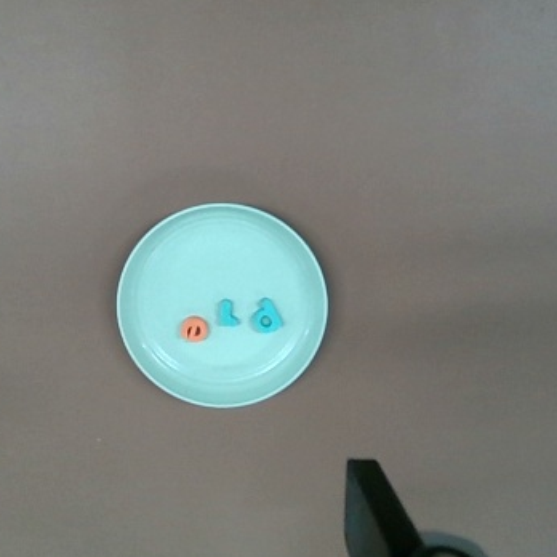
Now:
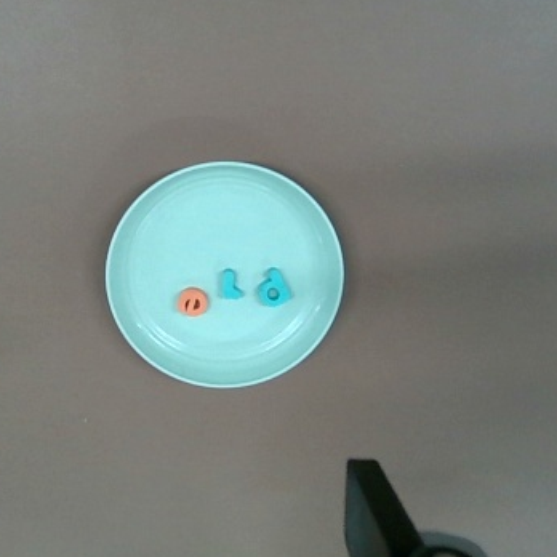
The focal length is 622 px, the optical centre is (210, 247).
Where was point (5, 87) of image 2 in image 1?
[33, 143]
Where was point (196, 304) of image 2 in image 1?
[197, 331]
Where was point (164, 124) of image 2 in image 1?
[168, 172]
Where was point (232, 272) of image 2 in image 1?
[229, 302]
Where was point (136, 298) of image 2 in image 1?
[144, 325]
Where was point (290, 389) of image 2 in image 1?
[284, 410]
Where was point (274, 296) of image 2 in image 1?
[267, 324]
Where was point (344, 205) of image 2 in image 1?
[328, 241]
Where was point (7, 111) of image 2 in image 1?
[34, 163]
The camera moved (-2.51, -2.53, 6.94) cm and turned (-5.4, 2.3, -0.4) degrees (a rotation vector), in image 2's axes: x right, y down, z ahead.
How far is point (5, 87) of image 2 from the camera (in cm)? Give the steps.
Same point in image 1: (33, 143)
Lens distortion: small
Without the rotation = (33, 143) rotated by (5.4, -2.3, 0.4) degrees = (3, 78)
Shift in y = 78 - 87 = -9 px, too small to triangulate
Estimated depth ≈ 50.0 cm
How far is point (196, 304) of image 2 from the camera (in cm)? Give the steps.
Same point in image 1: (197, 331)
Lens distortion: small
Without the rotation = (197, 331) rotated by (5.4, -2.3, 0.4) degrees = (172, 272)
Shift in y = 272 - 304 = -32 px
Pixels from centre = 272 - 247 = 25 px
Depth = (focal length · move down - pixels from centre · move ahead) / shift = (622 · (-2.53) - 25 · 6.94) / (-32) = (-1573.66 - 173.5) / (-32) = -1747.16 / (-32) = 54.6 cm
